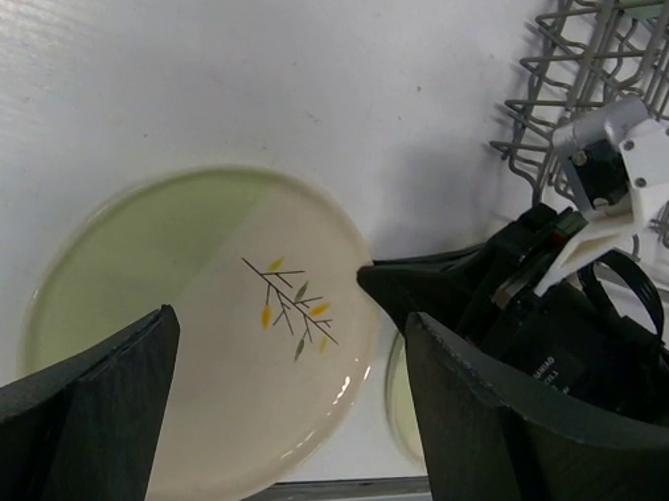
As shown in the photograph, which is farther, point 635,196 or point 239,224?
point 239,224

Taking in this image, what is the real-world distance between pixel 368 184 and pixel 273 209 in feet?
0.220

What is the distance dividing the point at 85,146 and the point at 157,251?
64 millimetres

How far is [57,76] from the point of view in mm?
231

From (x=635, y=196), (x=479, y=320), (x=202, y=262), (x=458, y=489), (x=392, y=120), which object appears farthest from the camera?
(x=392, y=120)

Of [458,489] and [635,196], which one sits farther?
[635,196]

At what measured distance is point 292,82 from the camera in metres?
0.289

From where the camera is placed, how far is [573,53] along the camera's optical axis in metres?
0.380

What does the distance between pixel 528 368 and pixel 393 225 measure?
0.452ft

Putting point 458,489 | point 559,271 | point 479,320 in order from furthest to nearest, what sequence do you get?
point 479,320 → point 559,271 → point 458,489

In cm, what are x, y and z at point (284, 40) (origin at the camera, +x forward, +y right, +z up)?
(28.1, -2.7, 11.4)

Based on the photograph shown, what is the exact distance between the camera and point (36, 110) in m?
0.231

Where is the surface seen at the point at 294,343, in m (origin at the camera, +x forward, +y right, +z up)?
(0.333, -0.026, -0.060)

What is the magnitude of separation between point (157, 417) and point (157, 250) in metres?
0.157

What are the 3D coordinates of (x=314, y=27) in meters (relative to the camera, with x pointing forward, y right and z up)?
(0.287, -0.012, 0.124)

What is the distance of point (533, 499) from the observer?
2.59 inches

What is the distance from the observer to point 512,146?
0.372m

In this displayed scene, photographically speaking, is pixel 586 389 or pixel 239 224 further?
pixel 239 224

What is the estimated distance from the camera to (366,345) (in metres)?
0.364

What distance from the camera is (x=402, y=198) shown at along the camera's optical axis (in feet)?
1.142

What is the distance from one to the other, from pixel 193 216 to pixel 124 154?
48mm

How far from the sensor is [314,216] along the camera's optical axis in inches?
12.44

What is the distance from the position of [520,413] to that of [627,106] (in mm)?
169
